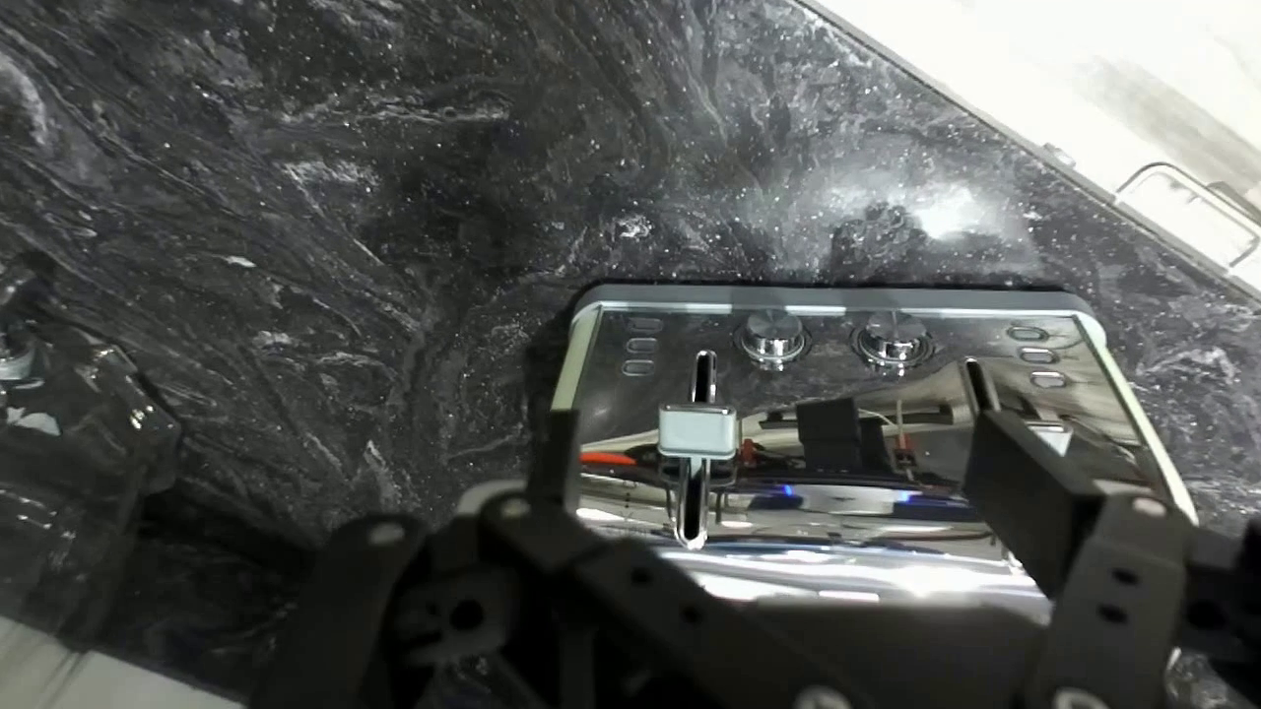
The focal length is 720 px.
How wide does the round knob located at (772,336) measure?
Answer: 3.2 cm
